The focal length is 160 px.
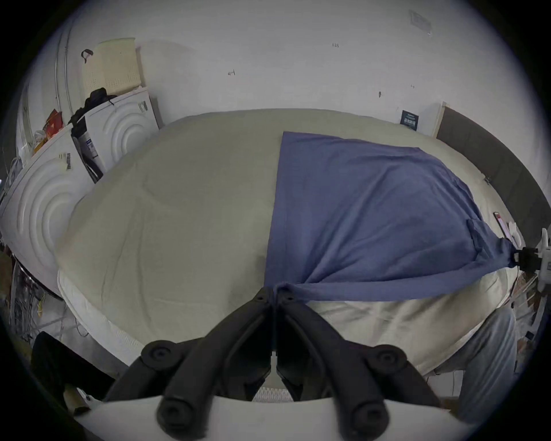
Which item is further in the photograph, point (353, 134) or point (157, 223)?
point (353, 134)

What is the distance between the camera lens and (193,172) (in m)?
0.342

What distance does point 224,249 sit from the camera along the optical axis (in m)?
0.213

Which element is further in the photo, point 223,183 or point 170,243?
point 223,183

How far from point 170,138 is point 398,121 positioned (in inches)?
57.28

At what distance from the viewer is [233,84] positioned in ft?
2.558

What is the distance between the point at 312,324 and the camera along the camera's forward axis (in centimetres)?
6.7

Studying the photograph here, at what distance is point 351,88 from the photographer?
73.8 cm

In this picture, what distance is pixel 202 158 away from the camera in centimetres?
38.7

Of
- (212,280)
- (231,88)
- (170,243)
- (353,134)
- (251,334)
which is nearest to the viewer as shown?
(251,334)

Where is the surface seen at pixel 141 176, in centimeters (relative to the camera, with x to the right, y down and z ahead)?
(-39.8, -13.3, 36.1)

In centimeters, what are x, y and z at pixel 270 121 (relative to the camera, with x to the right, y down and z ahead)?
(-2.3, -41.1, 59.2)

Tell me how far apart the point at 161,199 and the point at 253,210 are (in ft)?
0.687

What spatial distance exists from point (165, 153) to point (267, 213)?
0.476 meters

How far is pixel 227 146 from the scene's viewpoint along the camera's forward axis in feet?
1.398

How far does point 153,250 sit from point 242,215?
0.533ft

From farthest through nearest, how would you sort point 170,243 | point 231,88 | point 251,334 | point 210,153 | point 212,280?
1. point 231,88
2. point 210,153
3. point 170,243
4. point 212,280
5. point 251,334

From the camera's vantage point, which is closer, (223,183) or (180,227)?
(180,227)

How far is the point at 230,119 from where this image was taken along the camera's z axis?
678mm

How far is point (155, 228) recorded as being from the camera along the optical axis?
0.241 meters

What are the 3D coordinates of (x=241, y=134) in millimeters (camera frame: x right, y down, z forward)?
(-116, -294, 492)

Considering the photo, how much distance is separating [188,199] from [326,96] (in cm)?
104.6

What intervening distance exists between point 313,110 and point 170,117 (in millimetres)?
1047
